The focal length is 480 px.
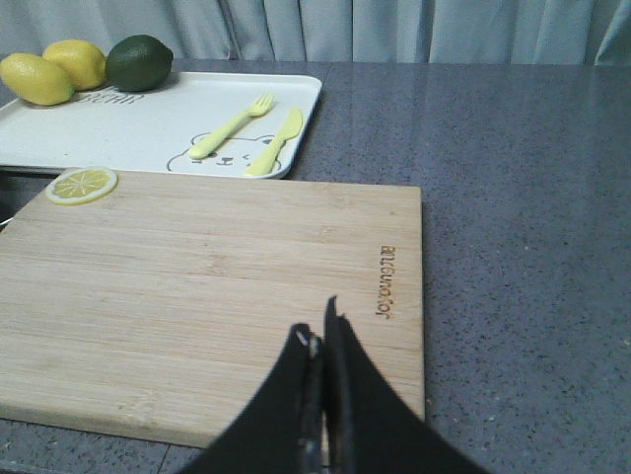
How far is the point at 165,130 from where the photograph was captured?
21.59 inches

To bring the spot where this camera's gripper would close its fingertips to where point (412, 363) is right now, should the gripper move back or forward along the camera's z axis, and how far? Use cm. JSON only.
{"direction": "forward", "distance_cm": 15.0}

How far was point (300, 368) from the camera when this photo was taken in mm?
90

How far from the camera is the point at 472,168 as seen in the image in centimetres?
46.6

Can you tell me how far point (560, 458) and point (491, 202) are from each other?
0.226 m

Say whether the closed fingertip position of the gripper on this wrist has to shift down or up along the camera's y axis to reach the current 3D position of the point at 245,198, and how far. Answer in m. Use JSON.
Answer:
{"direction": "up", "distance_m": 0.054}

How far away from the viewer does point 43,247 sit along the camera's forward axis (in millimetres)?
363

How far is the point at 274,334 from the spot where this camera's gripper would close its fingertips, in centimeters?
17.6

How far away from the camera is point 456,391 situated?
0.271 m

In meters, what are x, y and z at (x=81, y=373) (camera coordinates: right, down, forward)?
(-0.128, 0.082, 0.271)

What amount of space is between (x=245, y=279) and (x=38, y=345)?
127 mm

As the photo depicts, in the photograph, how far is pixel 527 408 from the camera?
262 mm

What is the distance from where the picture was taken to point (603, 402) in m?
0.263

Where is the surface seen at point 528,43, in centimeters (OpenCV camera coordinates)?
(29.9, -25.0, 67.6)

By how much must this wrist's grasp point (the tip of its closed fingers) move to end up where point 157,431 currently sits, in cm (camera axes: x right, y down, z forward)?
(-8.1, 7.2, 13.1)

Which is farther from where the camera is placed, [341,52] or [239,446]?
[341,52]

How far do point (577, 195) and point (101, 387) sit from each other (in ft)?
1.292

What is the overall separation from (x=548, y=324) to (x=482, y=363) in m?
0.057

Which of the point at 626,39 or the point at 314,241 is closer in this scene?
the point at 314,241

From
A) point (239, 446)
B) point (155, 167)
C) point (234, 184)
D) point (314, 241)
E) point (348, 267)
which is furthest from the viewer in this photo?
point (155, 167)

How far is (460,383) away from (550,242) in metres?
0.158

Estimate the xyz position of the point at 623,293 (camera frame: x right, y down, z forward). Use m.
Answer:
(0.208, 0.045, 0.327)

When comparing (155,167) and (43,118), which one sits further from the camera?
(43,118)

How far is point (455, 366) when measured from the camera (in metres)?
0.284

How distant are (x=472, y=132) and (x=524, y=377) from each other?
31.5 centimetres

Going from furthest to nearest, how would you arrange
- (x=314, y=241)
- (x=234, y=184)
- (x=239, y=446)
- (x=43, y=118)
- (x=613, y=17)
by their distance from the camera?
(x=613, y=17) → (x=43, y=118) → (x=234, y=184) → (x=314, y=241) → (x=239, y=446)

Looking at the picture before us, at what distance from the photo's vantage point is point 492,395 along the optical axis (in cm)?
26.8
